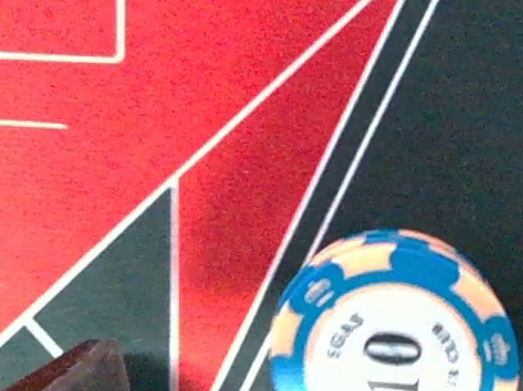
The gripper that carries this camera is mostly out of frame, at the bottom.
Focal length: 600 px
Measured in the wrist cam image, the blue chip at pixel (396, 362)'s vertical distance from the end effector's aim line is 2 mm up.
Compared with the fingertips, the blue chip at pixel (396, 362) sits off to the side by 7 mm to the right.
